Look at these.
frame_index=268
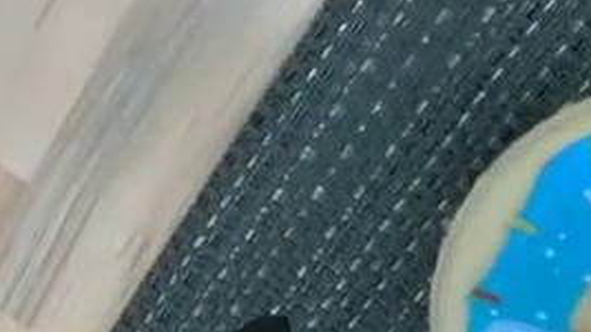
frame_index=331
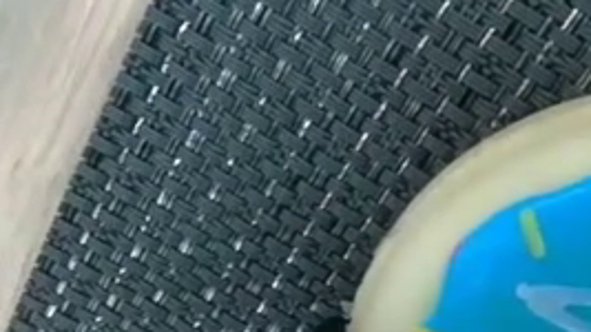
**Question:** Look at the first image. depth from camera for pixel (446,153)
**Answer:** 13.8 cm

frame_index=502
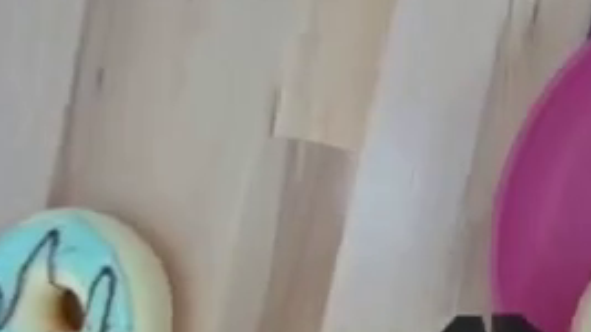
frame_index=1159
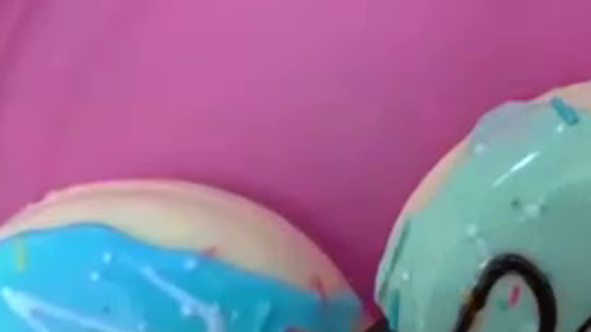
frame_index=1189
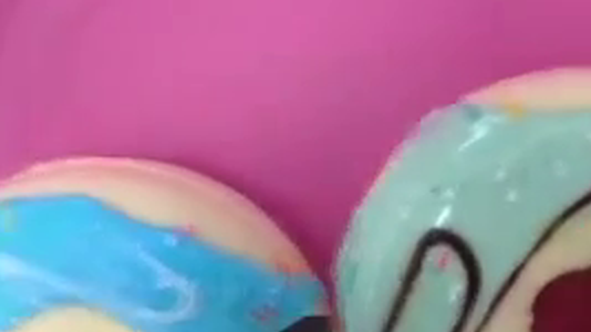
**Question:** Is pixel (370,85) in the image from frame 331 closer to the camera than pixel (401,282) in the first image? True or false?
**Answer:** True

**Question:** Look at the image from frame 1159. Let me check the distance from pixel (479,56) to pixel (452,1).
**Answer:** 1.0 cm

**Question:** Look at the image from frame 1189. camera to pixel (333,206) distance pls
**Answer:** 13.9 cm

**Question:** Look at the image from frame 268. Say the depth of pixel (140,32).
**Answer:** 14.9 cm

